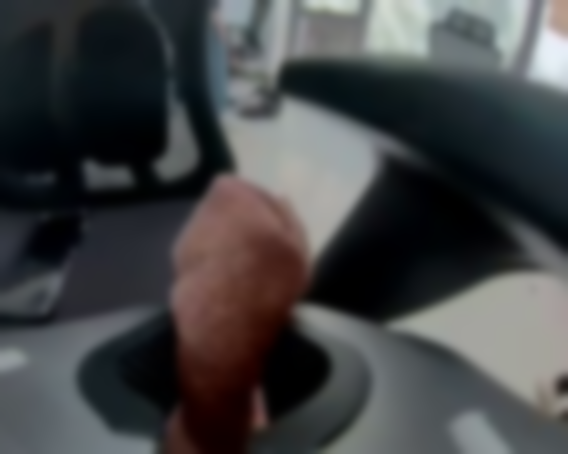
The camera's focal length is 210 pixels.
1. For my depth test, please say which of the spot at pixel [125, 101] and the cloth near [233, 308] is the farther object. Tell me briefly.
That's the spot at pixel [125, 101].
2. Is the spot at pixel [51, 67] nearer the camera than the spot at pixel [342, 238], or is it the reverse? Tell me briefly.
the spot at pixel [342, 238]
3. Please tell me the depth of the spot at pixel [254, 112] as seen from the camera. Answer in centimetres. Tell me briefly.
Around 144.9 centimetres.
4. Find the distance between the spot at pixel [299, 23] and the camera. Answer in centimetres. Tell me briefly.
208.8 centimetres.
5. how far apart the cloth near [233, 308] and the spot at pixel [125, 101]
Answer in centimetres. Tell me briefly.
It's about 29.2 centimetres.
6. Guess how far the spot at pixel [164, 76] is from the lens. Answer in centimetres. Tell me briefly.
Roughly 19.7 centimetres from the viewpoint.
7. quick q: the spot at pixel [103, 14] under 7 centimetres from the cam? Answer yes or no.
no
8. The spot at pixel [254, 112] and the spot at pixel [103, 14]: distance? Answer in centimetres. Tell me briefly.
Close to 144.4 centimetres.
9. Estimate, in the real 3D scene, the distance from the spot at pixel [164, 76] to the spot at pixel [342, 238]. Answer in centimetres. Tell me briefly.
Close to 28.0 centimetres.
